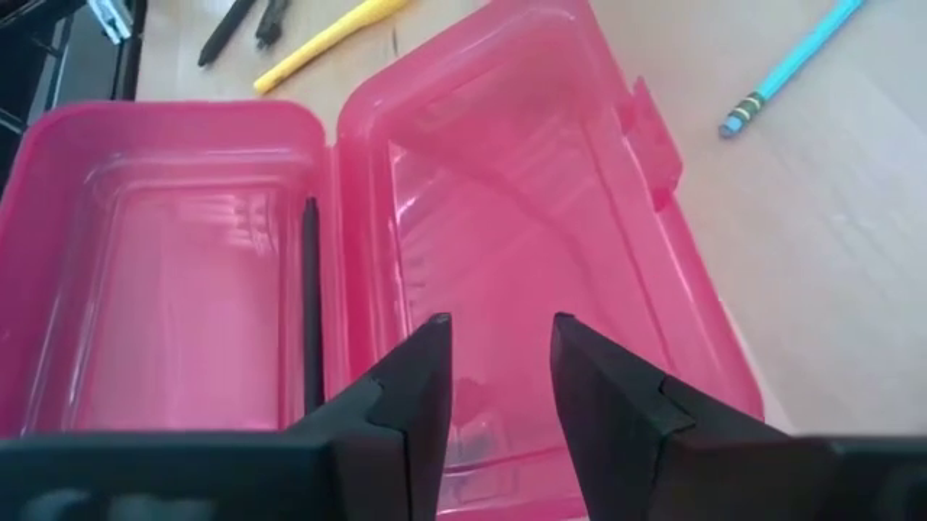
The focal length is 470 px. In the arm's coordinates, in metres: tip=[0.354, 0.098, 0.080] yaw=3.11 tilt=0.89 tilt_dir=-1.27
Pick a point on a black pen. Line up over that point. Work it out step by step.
Black pen: at (310, 295)
Where the gripper would land: (570, 400)
Error right in the picture ≈ -0.120 m
Error up in the picture ≈ 0.055 m
Picture right, in the arm's axes = (cos(yaw), sin(yaw)) = (cos(3.11), sin(3.11)) = (-1.000, 0.032)
Picture up, in the arm's axes = (-sin(yaw), cos(yaw)) = (-0.032, -1.000)
Move = error right · picture right + error up · picture up = -0.120 · (-1.000, 0.032) + 0.055 · (-0.032, -1.000) = (0.118, -0.059) m
New position = tip + move = (0.354, 0.098) + (0.118, -0.059) = (0.472, 0.039) m
Distance to move = √(0.118² + (-0.059)²) = 0.132 m
Lined up before moving (within 0.02 m)? 0.132 ≥ 0.02, so no
